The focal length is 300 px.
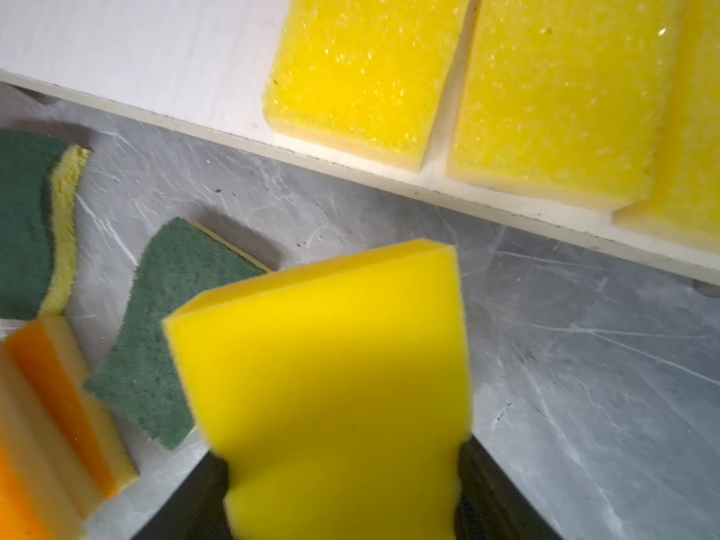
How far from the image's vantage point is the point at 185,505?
0.06 m

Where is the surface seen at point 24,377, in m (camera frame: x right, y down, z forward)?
(-0.204, 0.061, 0.181)

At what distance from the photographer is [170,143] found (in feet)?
0.68

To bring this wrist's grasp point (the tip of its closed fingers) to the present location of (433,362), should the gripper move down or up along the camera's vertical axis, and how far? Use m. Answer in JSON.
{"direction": "up", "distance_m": 0.026}

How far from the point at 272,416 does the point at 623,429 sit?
0.713 ft

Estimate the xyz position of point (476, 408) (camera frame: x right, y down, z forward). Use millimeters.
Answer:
(71, 79, 190)

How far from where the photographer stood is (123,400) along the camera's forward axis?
17.7 cm

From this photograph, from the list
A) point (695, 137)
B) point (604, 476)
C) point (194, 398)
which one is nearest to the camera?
point (194, 398)

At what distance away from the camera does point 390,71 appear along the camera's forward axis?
114 millimetres

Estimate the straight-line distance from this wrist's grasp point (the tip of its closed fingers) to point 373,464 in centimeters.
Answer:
2.0

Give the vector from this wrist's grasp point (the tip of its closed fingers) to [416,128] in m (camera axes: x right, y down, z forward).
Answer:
(0.025, -0.098, 0.017)

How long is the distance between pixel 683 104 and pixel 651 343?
138mm

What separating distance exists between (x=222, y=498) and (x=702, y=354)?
10.28 inches

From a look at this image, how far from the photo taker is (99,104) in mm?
150

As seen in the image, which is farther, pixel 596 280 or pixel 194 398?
pixel 596 280

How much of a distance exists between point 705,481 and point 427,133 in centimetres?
24.7

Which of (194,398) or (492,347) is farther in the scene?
(492,347)

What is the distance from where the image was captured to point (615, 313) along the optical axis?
0.19 meters

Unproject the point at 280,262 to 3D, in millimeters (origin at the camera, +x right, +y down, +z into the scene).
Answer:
(-53, -5, 200)

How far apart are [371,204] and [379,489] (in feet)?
0.50

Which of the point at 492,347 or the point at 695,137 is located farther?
the point at 492,347

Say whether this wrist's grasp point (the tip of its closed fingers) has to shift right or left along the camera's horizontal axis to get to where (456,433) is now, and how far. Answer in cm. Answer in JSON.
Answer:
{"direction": "right", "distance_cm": 2.8}

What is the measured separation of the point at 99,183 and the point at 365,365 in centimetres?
24.3

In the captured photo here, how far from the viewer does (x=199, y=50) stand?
0.461 ft

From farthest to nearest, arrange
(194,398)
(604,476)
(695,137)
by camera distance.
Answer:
(604,476)
(695,137)
(194,398)

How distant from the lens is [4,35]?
146mm

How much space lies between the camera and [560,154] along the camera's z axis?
110 millimetres
